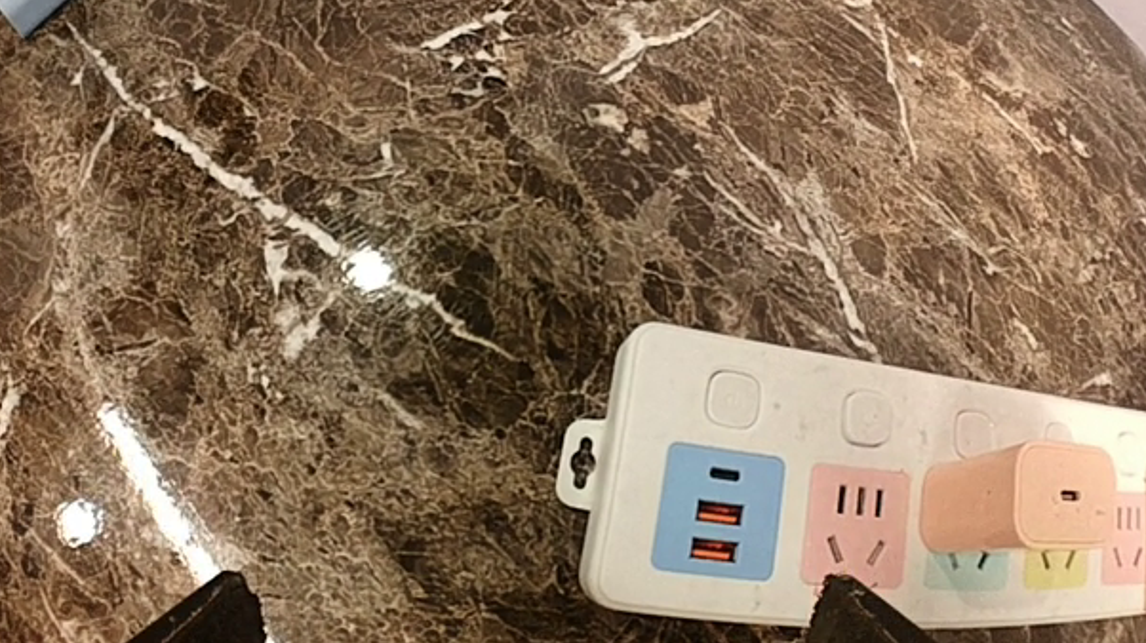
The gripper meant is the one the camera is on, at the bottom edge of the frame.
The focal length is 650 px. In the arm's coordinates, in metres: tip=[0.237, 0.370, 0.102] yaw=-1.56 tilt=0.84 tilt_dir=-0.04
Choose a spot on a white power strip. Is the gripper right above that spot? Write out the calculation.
White power strip: at (859, 491)
Going straight down, the gripper lands at: (521, 587)
Gap right in the image ~ 0.092 m
Gap up in the image ~ 0.022 m
Image right, in the arm's axes = (cos(yaw), sin(yaw)) = (cos(-1.56), sin(-1.56)) = (0.011, -1.000)
Image up, in the arm's axes = (-sin(yaw), cos(yaw)) = (1.000, 0.011)
Move = gap right * image right + gap up * image up = 0.092 * (0.011, -1.000) + 0.022 * (1.000, 0.011) = (0.023, -0.092) m
Goal = tip + move = (0.237, 0.370) + (0.023, -0.092) = (0.260, 0.278) m
Distance to move = sqrt(0.023**2 + (-0.092)**2) = 0.095 m
Lined up (within 0.02 m)? 0.095 >= 0.02, so no
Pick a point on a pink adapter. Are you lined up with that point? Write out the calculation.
Pink adapter: at (1021, 495)
Going straight down, the gripper lands at: (521, 587)
Gap right in the image ~ 0.115 m
Gap up in the image ~ 0.014 m
Image right, in the arm's axes = (cos(yaw), sin(yaw)) = (cos(-1.56), sin(-1.56)) = (0.011, -1.000)
Image up, in the arm's axes = (-sin(yaw), cos(yaw)) = (1.000, 0.011)
Move = gap right * image right + gap up * image up = 0.115 * (0.011, -1.000) + 0.014 * (1.000, 0.011) = (0.015, -0.115) m
Goal = tip + move = (0.237, 0.370) + (0.015, -0.115) = (0.252, 0.255) m
Distance to move = sqrt(0.015**2 + (-0.115)**2) = 0.116 m
Lined up (within 0.02 m)? 0.116 >= 0.02, so no
